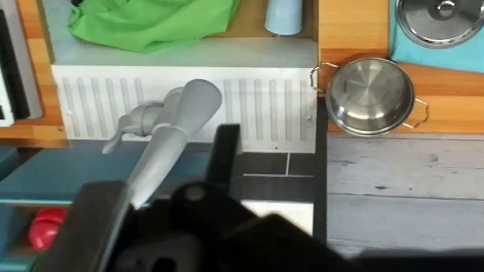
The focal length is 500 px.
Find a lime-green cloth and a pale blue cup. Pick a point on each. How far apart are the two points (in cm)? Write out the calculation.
Lime-green cloth: at (129, 18), depth ≈ 64.3 cm
Pale blue cup: at (284, 14), depth ≈ 61.8 cm
Difference across the image ≈ 19.9 cm
Depth difference = 64.3 - 61.8 = 2.5 cm
Total distance = sqrt(difference across the image^2 + depth difference^2) = sqrt(19.9^2 + 2.5^2) = 20.1 cm
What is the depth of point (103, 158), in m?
0.637
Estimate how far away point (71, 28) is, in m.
0.655
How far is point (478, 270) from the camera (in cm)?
9.1
